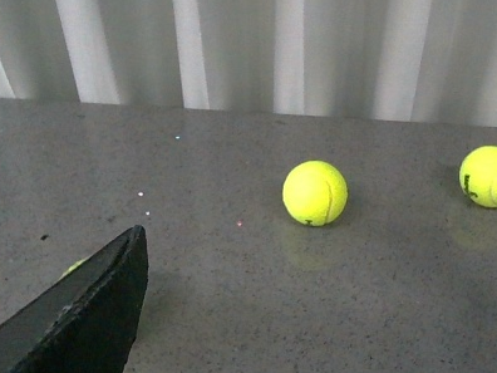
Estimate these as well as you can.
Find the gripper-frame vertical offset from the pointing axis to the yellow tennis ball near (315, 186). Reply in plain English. It's 22.3 cm down in the gripper's frame.
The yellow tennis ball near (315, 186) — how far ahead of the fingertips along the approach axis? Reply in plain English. That'd be 34.1 cm.
